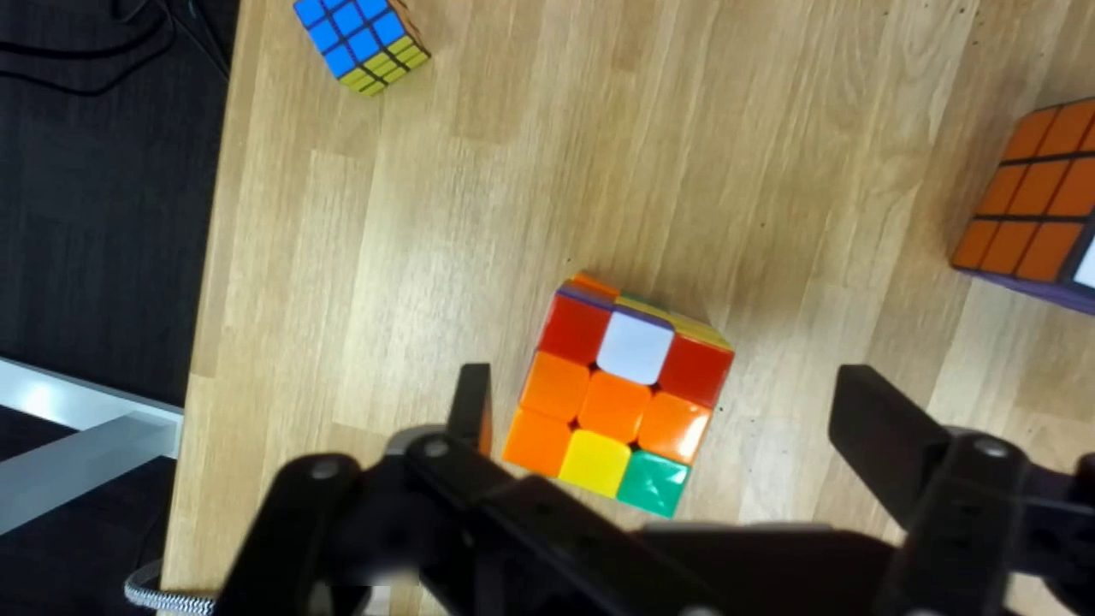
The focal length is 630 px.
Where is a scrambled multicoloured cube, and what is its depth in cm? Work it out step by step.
Position in the image: (629, 370)
Edge pixels: (532, 362), (705, 428)
Size in the image = √((705 - 532)² + (428 - 362)²) = 185 px
True size ≈ 5.0 cm
Depth = focal length × true size / size in the image = 630 × 5.0 / 185 = 17.0 cm
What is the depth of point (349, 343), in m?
0.246
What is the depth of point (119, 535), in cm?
116.3
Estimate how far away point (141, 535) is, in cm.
115.8
